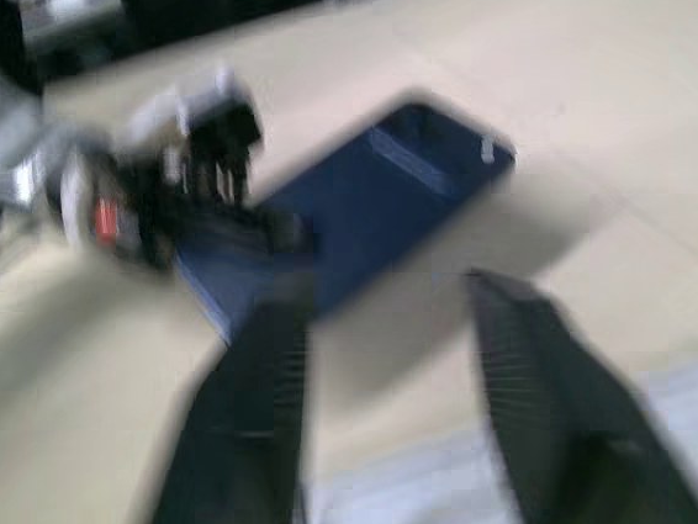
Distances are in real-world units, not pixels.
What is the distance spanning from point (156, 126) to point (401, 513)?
0.216 meters

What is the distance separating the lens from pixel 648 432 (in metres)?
0.063

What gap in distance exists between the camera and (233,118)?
265mm

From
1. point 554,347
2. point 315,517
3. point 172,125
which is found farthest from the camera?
point 172,125

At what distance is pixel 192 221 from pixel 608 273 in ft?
0.666

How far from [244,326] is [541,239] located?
223 millimetres

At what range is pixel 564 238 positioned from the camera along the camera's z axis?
0.262 m

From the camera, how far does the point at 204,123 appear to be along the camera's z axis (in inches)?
10.12

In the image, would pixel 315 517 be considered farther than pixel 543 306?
Yes

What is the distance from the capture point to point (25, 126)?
264mm

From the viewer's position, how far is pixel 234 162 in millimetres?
274

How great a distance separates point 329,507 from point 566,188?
0.219m

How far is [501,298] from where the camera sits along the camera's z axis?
81mm

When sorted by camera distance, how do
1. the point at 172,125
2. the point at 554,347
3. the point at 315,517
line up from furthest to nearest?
the point at 172,125 > the point at 315,517 > the point at 554,347

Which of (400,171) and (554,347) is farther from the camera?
(400,171)

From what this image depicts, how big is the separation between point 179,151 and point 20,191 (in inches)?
3.40

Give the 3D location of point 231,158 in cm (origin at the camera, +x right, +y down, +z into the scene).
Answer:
(-6.6, -5.8, 27.2)

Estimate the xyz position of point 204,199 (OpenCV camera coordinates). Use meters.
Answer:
(-0.069, -0.030, 0.231)

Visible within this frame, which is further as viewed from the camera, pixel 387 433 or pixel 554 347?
pixel 387 433

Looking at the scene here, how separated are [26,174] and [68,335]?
0.105m

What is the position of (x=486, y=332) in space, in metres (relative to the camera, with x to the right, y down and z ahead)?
(0.024, 0.012, 0.084)

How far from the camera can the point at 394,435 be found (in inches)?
7.87

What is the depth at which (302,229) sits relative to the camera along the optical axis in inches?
8.66
